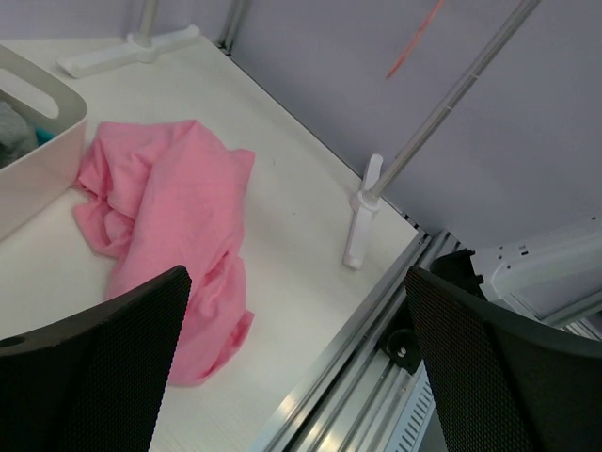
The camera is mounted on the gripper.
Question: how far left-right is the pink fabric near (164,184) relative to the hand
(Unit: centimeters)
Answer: left 16.5 cm

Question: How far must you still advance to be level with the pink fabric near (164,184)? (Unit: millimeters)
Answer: 241 mm

